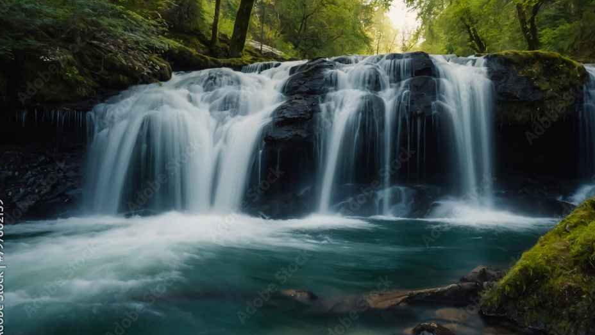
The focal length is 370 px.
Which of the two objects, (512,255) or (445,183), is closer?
(512,255)

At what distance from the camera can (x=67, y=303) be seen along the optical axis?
13.6 feet

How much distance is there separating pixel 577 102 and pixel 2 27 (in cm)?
1395

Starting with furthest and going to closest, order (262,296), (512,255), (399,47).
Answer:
(399,47) > (512,255) > (262,296)

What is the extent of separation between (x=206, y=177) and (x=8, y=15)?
5.40 meters

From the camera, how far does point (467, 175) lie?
9693 mm

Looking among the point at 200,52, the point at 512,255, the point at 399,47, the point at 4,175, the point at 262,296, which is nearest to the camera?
the point at 262,296

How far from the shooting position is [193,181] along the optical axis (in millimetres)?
9858

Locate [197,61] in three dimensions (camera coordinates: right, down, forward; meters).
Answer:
(-3.90, -4.15, 14.34)

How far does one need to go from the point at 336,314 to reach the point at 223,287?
168 centimetres

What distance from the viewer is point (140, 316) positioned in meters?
3.83

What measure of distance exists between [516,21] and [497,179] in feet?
46.4

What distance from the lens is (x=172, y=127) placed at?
10402 mm

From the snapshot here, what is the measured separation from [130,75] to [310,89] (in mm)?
5687

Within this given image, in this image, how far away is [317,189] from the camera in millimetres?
9622

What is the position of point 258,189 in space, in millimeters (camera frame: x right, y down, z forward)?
(-1022, 568, 9530)

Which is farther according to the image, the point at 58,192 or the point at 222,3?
the point at 222,3

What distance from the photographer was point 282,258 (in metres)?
5.86

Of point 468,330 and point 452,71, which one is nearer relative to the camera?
point 468,330

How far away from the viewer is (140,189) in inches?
389

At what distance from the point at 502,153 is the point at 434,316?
26.8 ft

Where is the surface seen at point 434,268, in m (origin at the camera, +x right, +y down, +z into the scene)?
(1.96, 1.45, 5.17)

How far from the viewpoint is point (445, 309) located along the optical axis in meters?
3.48
